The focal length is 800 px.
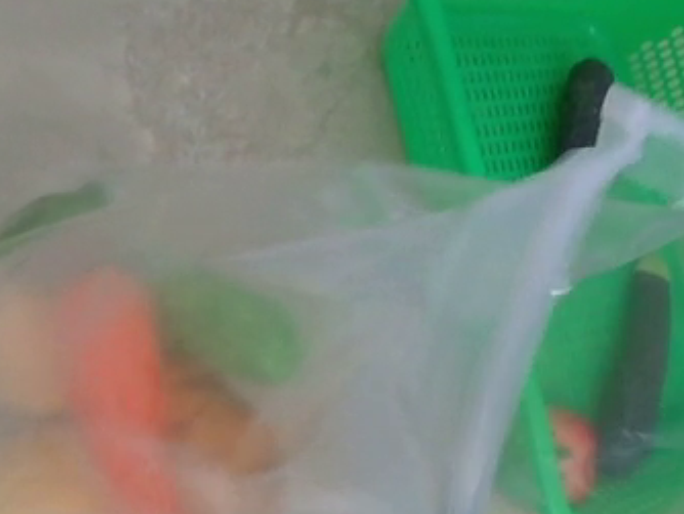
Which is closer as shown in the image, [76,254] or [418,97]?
[76,254]

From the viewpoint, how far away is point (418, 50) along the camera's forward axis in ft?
1.38

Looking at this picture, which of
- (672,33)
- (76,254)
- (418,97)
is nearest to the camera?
(76,254)

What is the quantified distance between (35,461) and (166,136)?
16.8cm

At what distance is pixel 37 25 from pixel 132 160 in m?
0.07

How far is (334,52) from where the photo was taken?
1.538 ft

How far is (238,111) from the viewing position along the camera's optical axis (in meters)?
0.43

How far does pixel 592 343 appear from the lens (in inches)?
19.64

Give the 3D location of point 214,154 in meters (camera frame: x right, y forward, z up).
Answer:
(-0.064, 0.423, 0.052)

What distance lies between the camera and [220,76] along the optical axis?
1.423 ft

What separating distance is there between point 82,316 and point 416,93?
20.4cm

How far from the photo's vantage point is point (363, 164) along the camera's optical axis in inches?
17.90

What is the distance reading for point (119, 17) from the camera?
16.36 inches

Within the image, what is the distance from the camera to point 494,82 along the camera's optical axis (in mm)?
516

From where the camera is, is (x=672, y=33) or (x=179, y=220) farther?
(x=672, y=33)

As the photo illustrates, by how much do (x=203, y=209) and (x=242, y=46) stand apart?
3.97 inches

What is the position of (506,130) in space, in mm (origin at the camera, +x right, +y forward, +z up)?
(107, 513, 82)

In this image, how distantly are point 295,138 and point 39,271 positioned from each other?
6.00 inches

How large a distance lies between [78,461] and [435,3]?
260mm

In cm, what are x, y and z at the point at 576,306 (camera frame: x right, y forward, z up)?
(15.4, 51.0, -3.2)

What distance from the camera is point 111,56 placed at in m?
0.41

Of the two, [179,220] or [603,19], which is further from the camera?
[603,19]

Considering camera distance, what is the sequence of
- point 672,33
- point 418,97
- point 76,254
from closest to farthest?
point 76,254 < point 418,97 < point 672,33
